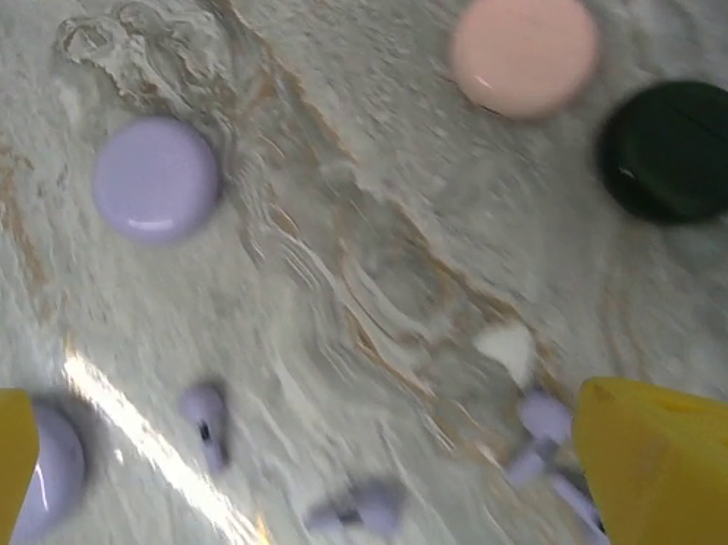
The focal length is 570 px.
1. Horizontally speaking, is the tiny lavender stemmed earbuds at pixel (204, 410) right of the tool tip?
No
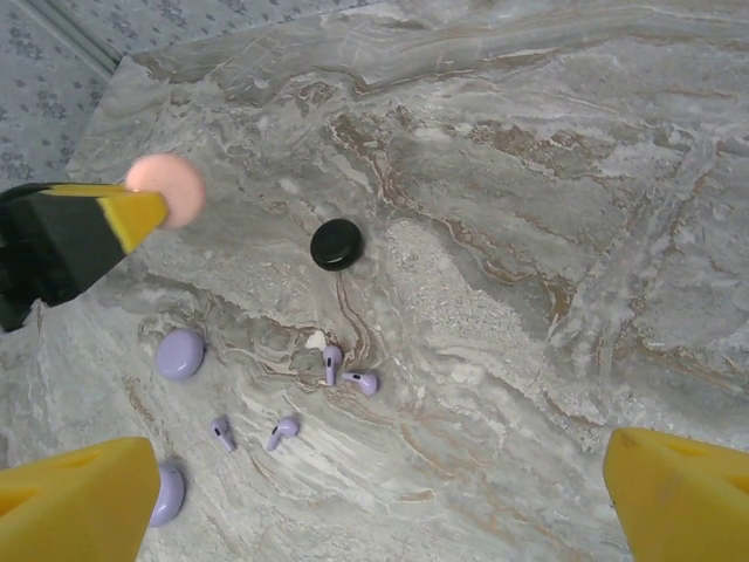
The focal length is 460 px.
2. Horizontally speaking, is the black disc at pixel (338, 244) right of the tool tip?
No
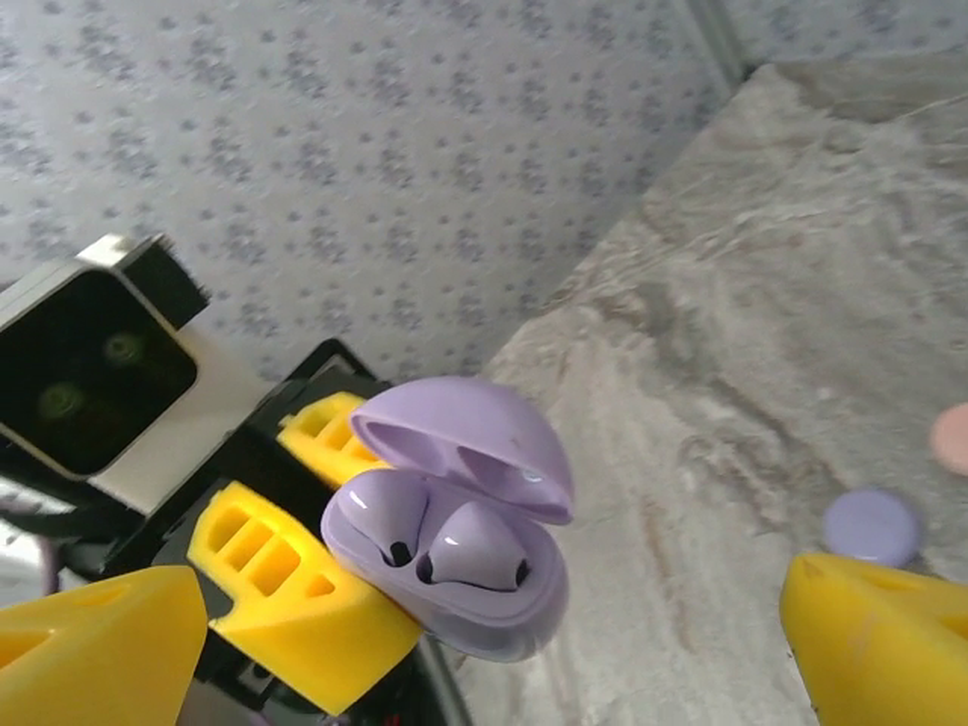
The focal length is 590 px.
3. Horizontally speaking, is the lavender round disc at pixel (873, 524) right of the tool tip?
Yes
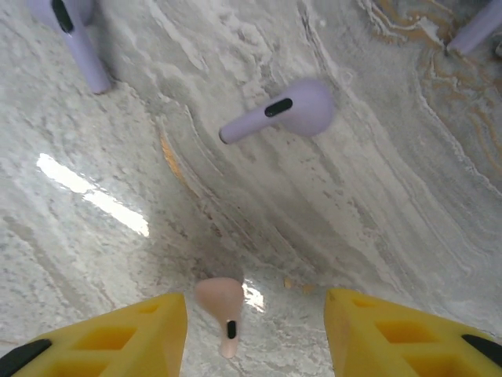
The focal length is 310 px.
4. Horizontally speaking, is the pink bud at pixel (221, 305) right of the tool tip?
No
